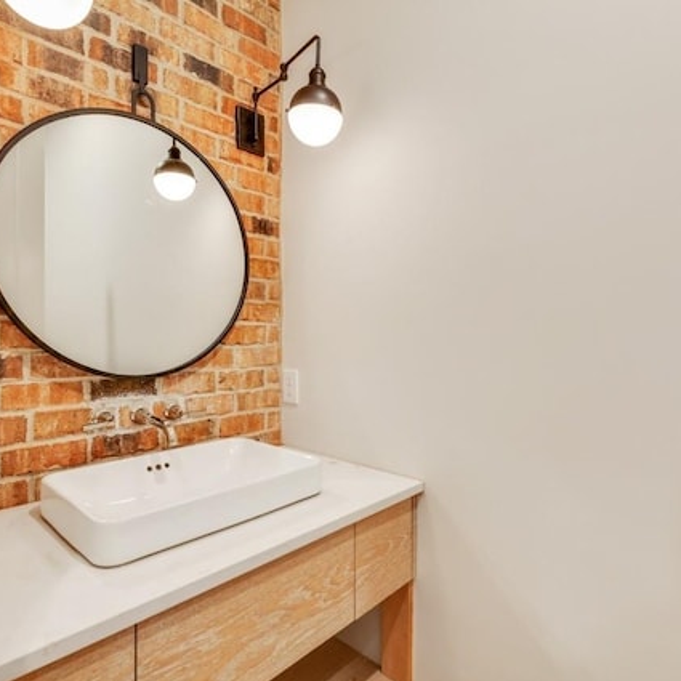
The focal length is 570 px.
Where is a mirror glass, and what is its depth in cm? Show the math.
Position in the image: (111, 244)
Edges: (5, 148), (217, 343)
Apparent size = √((217 - 5)² + (343 - 148)²) = 288 px
Physical size ≈ 64.1 cm
Distance from the camera = focal length · physical size / apparent size = 570 · 64.1 / 288 = 126.9 cm
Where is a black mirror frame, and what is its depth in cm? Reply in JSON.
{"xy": [8, 306], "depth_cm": 111.2}
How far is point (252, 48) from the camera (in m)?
1.534
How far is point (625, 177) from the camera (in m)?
0.998
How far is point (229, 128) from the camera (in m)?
1.489
